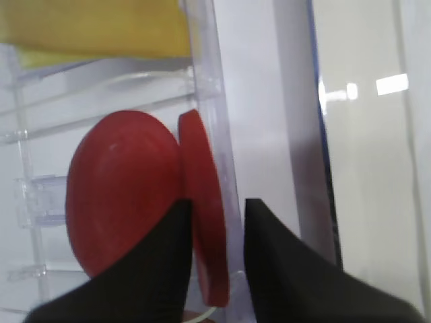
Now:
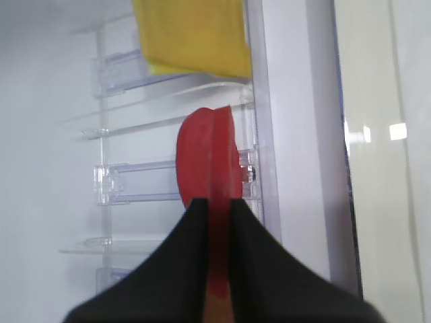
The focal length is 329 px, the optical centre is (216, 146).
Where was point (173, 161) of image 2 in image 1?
hidden
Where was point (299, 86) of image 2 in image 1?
[262, 67]
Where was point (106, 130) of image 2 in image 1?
[24, 132]
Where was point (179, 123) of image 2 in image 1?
hidden
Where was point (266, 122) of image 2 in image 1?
[221, 119]
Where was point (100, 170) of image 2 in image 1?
[21, 184]
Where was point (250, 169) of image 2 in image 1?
hidden
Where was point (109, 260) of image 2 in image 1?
[45, 293]
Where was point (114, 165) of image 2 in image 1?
[37, 177]
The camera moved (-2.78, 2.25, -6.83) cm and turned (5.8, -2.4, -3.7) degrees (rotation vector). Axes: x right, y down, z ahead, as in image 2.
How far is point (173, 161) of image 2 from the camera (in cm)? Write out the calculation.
Match in image 1: hidden, so can't triangulate
Estimated depth ~ 29.5 cm
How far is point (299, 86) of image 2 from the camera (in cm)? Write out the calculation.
Match in image 1: (262, 67)
Lens distortion: small
With the camera's turn undone = (262, 67) rotated by (-5.8, 2.4, 3.7) degrees = (279, 105)
Disparity in x = 279 - 299 = -20 px
Pixels from centre = 279 - 216 = 63 px
Depth = (focal length * move right - pixels from centre * move ahead) / disparity = (329 * (-2.78) - 63 * (-6.83)) / (-20) = (-914.62 - (-430.29)) / (-20) = -484.33 / (-20) = 24.2 cm
